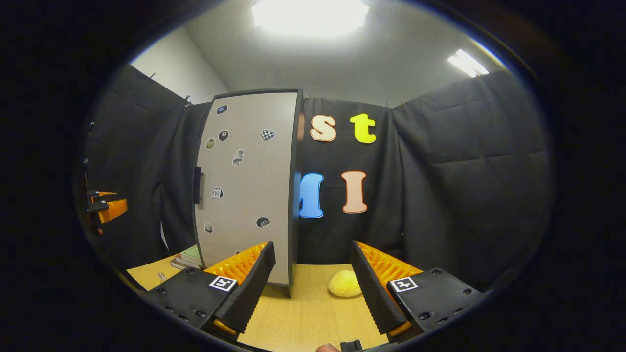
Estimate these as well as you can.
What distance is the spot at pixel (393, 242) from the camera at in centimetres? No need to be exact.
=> 85 cm
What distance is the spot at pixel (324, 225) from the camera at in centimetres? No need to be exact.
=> 98 cm
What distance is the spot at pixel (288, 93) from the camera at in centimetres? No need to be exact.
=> 50 cm
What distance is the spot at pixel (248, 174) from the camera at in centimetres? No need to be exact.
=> 46 cm
